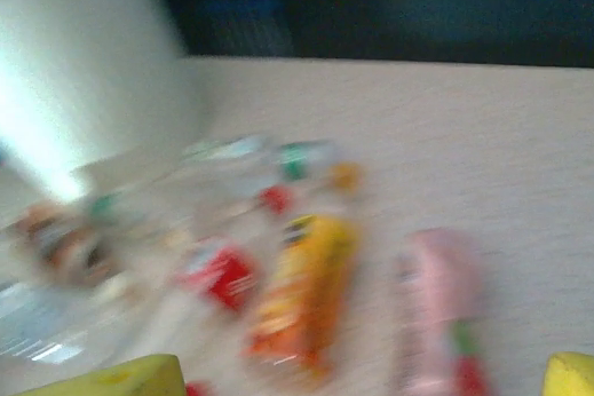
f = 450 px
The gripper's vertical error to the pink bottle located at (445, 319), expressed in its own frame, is 12 cm down.
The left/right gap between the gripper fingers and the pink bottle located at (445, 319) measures 6 cm to the right.
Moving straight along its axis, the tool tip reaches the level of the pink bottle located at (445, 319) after 16 cm.
